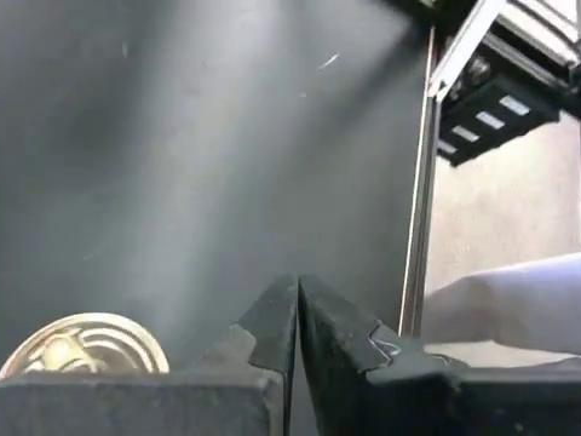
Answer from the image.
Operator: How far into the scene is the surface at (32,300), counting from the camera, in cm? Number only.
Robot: 23.0
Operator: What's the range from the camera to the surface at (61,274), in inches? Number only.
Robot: 9.5
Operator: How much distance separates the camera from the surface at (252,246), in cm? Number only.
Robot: 30.7
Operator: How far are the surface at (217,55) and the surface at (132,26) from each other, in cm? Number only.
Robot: 7.3
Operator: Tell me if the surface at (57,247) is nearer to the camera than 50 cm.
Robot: Yep
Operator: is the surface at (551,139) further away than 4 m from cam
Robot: Nope
